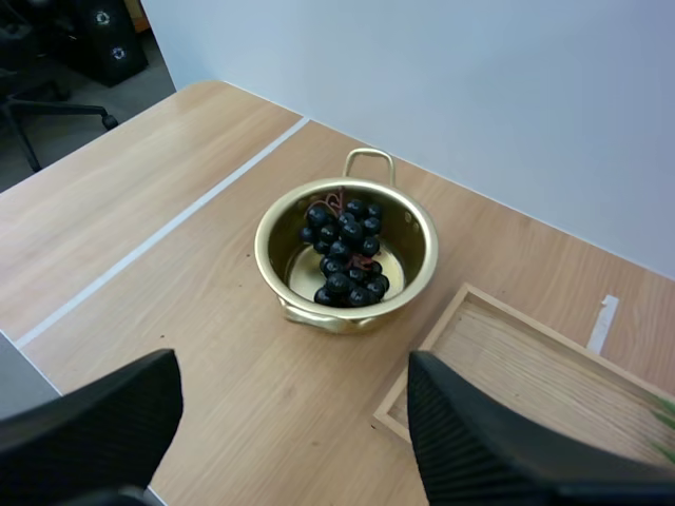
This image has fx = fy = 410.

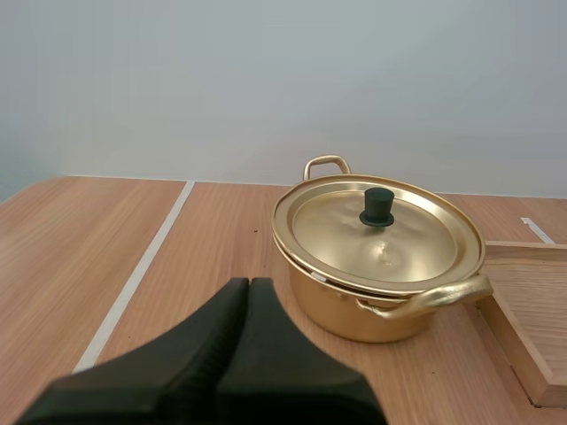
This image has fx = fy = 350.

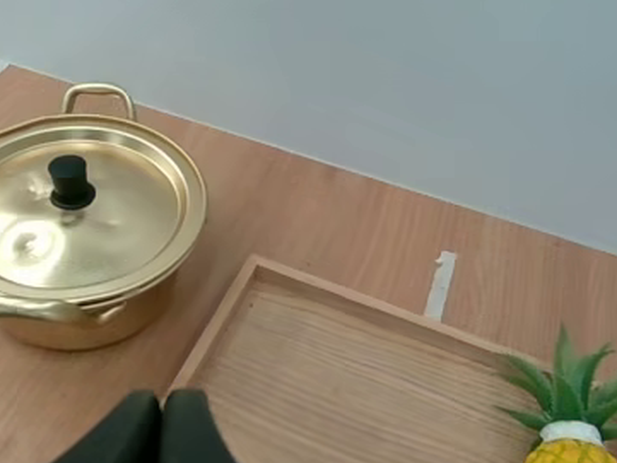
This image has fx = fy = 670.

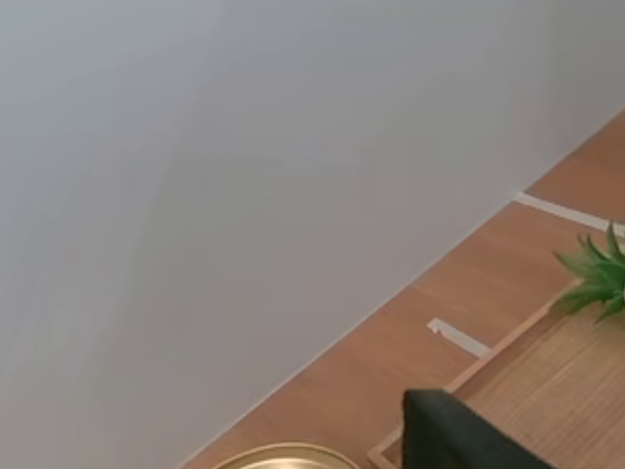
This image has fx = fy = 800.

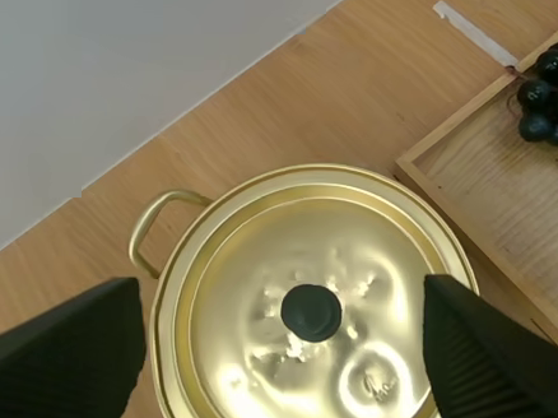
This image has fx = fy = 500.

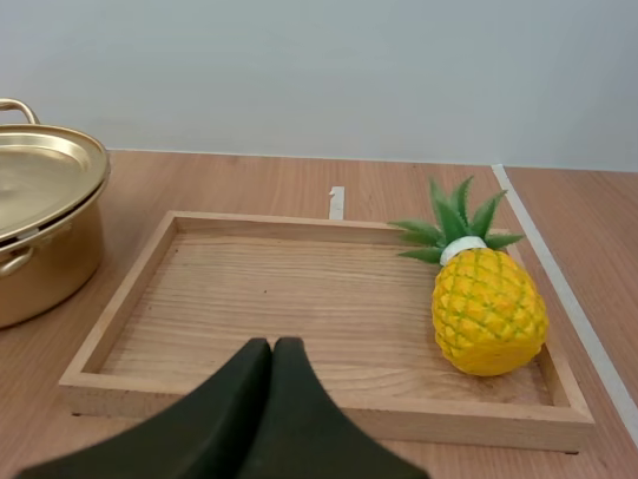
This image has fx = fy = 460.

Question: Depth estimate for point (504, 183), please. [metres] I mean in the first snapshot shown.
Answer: 0.479 m.

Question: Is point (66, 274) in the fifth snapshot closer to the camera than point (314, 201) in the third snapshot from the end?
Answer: Yep.

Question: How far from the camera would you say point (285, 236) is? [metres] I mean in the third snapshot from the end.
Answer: 0.668 m.

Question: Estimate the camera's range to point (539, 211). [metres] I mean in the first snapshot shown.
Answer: 0.474 m.

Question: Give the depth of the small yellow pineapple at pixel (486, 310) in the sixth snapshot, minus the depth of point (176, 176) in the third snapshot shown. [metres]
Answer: -0.215 m.

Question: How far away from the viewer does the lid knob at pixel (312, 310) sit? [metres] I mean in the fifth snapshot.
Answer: 0.234 m.

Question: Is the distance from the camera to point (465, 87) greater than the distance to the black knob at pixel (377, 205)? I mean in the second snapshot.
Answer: Yep.

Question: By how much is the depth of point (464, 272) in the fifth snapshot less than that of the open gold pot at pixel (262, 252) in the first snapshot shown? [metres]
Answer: 0.114 m.

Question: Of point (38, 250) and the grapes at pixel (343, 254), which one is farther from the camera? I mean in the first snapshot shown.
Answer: Point (38, 250).

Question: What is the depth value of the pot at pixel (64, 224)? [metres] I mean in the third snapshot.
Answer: 0.385 m.

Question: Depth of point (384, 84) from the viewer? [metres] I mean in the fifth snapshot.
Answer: 0.376 m.

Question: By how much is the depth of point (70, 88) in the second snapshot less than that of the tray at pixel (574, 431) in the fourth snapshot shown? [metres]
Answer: 0.105 m.

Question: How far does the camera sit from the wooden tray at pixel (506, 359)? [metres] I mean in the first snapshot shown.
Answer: 0.370 m.

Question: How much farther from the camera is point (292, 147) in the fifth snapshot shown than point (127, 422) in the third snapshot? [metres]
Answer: 0.279 m.

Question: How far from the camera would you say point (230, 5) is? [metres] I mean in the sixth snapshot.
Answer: 0.402 m.

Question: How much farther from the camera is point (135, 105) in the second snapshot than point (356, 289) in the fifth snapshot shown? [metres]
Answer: 0.190 m.

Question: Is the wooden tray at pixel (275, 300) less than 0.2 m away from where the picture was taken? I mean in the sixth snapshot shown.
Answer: Nope.

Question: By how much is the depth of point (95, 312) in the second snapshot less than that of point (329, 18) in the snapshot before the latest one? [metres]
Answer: 0.115 m.

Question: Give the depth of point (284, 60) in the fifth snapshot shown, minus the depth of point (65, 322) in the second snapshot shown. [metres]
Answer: 0.120 m.

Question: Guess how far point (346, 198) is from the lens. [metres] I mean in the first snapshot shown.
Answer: 0.426 m.

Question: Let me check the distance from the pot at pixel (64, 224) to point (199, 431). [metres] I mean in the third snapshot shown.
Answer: 0.316 m.

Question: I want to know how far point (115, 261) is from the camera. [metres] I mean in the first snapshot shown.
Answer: 0.451 m.

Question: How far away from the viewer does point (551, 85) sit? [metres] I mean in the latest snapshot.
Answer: 0.423 m.

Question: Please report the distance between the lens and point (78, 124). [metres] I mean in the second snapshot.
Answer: 0.463 m.

